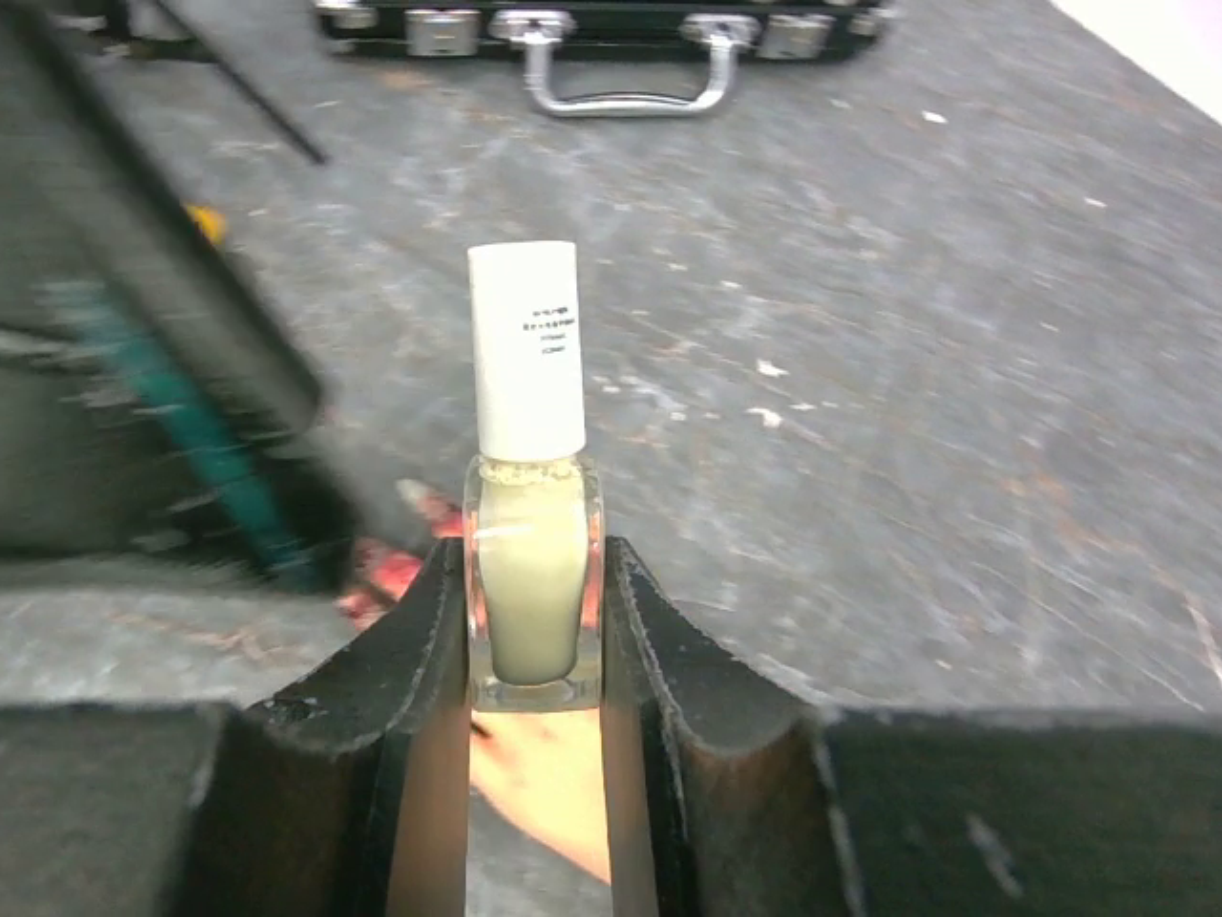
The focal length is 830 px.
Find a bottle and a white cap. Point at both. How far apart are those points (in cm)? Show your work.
Bottle: pixel (533, 505), depth ~ 11.5 cm
White cap: pixel (522, 272), depth ~ 11.2 cm
Difference in the image plane ~ 3.2 cm
Depth difference = 11.5 - 11.2 = 0.3 cm
Total distance = sqrt(difference in the image plane**2 + depth difference**2) = sqrt(3.2**2 + 0.3**2) = 3.2 cm
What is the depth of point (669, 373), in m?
0.364
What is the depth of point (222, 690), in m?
0.288
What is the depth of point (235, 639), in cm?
29.5
